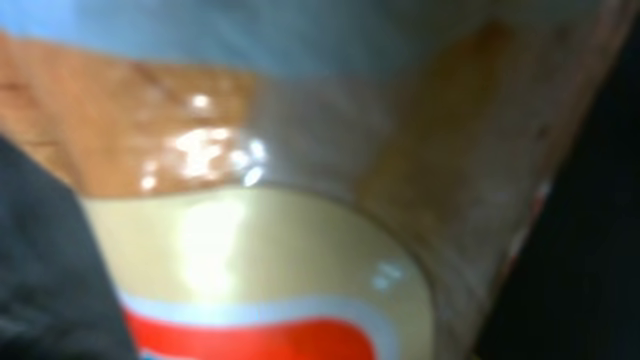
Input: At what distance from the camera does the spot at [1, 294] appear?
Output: ~14.6 centimetres
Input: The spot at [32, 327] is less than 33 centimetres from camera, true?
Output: yes
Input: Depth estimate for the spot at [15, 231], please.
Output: ~13.4 centimetres
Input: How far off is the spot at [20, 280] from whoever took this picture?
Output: ~14.4 centimetres
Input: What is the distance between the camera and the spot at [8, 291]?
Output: ~14.6 centimetres
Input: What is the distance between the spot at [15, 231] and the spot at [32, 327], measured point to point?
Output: ~5.3 centimetres
